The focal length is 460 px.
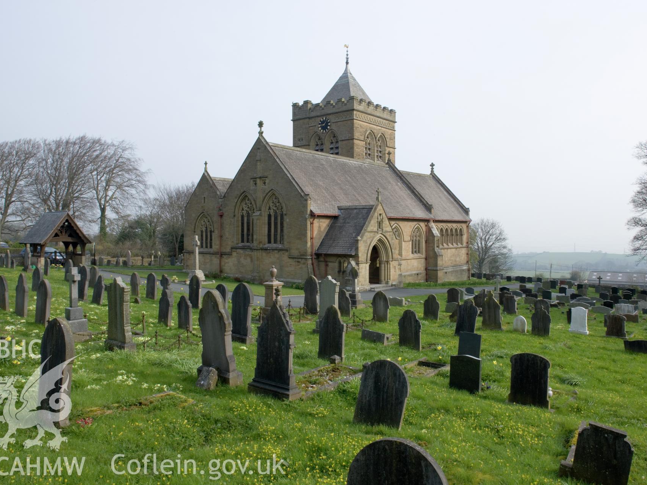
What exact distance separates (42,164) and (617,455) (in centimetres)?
5505

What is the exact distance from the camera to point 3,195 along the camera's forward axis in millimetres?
48855

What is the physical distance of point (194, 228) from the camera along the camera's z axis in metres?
33.5

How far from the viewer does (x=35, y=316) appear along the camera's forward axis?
512 inches

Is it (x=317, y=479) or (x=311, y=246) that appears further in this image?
(x=311, y=246)

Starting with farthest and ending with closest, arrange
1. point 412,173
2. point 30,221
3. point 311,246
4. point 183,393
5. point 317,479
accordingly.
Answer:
point 30,221, point 412,173, point 311,246, point 183,393, point 317,479

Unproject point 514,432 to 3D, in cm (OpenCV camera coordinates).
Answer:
(266, 264, 631)

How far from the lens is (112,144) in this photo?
50304 millimetres

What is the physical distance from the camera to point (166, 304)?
13.3 meters

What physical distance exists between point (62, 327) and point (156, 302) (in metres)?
11.8

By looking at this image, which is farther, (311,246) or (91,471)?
(311,246)

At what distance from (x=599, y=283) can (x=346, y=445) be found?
3737 cm

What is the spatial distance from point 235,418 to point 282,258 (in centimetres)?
2154

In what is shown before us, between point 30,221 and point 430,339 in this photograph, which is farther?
point 30,221

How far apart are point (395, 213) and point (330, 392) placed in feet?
80.5

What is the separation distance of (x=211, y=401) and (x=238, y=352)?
3.42 meters

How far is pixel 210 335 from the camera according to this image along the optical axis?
27.1 feet

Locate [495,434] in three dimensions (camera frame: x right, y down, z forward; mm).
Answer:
(2369, 2648, 6270)

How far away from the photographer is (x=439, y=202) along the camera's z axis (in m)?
39.1

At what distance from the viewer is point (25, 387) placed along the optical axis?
20.9ft

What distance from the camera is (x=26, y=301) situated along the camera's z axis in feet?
43.6

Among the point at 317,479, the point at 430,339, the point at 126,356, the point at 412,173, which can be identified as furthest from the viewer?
the point at 412,173

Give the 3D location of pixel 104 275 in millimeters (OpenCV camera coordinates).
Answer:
(-13202, 1998, 28064)
